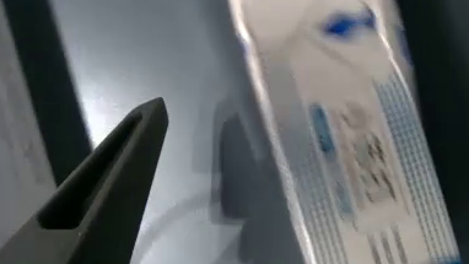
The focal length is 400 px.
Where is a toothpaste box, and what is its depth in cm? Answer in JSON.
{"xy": [316, 16], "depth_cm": 15.0}
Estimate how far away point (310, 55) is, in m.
0.148
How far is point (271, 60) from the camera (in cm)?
14.5
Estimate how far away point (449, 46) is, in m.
0.198
